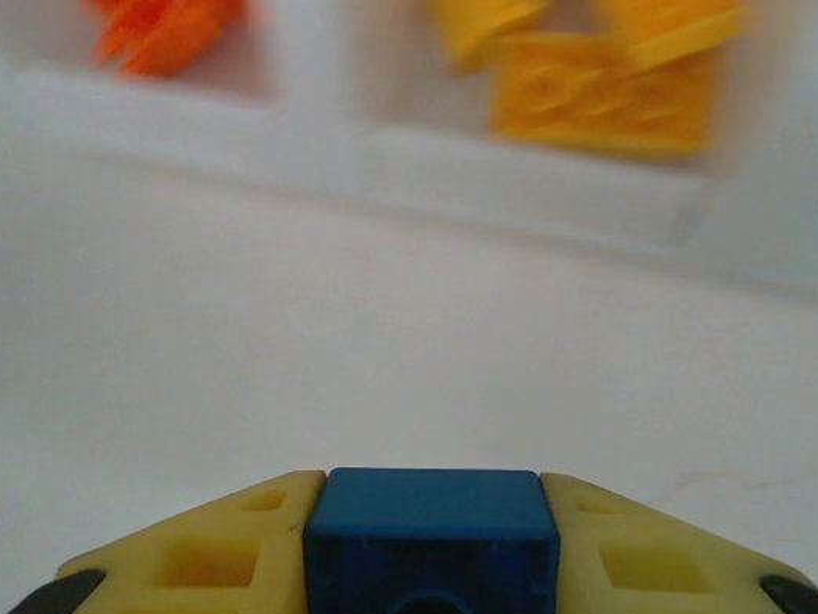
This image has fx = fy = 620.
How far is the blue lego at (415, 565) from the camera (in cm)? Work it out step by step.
Physical span ≈ 2.7 cm
Edges: (306, 565), (556, 565)
Span in pixels = 556 − 306 = 250 px
Depth = focal length × physical span / span in pixels = 620 × 2.7 / 250 = 6.7 cm
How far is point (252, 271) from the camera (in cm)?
22.8
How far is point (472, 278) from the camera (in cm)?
21.5
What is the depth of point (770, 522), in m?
0.196
